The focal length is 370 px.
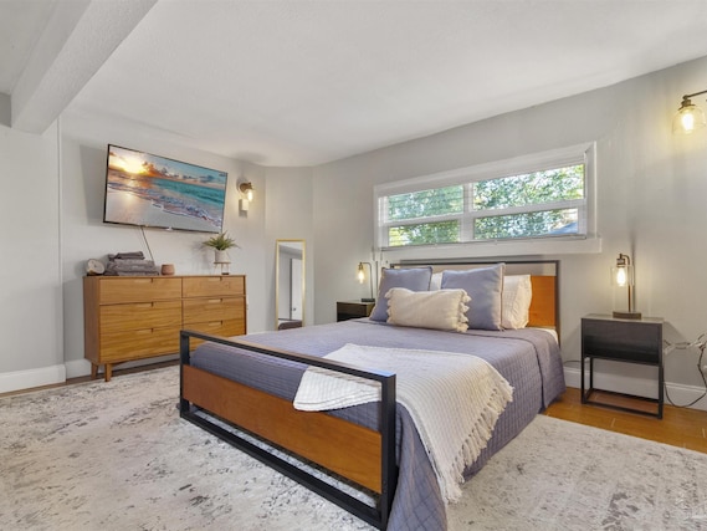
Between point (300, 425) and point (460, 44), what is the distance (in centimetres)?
255

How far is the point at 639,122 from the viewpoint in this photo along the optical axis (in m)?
2.96

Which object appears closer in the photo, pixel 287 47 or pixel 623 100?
pixel 287 47

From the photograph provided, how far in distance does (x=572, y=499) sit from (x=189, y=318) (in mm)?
3520

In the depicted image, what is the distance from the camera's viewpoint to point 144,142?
161 inches

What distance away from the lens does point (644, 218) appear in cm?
292

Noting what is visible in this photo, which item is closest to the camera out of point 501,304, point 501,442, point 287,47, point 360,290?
point 501,442

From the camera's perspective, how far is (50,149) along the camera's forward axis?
3355mm

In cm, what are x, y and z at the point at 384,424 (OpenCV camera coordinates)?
(11, 59, 137)

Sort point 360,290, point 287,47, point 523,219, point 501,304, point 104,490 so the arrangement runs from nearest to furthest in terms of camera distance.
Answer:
point 104,490
point 287,47
point 501,304
point 523,219
point 360,290

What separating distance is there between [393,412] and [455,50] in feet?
7.92

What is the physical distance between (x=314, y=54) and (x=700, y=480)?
324 centimetres

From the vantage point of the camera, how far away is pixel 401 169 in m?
4.43

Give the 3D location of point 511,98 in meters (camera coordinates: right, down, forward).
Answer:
(1.40, -1.48, 3.30)

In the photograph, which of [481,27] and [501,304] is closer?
[481,27]

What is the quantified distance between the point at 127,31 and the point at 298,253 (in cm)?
361

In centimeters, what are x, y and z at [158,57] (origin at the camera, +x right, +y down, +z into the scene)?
(-139, -148, 262)

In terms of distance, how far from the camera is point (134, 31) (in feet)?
7.66

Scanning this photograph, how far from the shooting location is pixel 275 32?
2.36 metres

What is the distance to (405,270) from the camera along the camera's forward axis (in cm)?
357

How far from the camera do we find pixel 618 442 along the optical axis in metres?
2.17

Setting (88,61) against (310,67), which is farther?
(310,67)

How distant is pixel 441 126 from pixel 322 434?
132 inches
